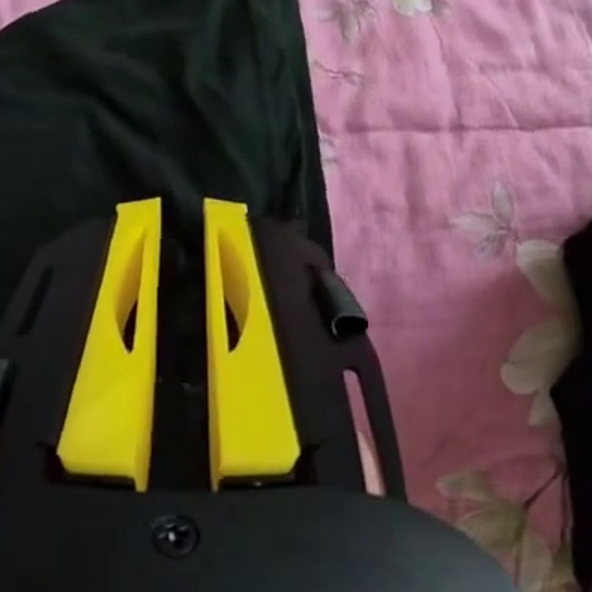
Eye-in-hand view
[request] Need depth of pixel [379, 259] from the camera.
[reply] 227 mm.
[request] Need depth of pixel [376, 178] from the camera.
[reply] 227 mm.
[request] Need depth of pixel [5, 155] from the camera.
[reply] 243 mm.
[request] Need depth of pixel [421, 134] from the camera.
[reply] 226 mm.
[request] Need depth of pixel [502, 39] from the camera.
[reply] 216 mm.
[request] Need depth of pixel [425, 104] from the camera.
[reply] 224 mm.
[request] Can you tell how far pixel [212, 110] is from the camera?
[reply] 215 mm.
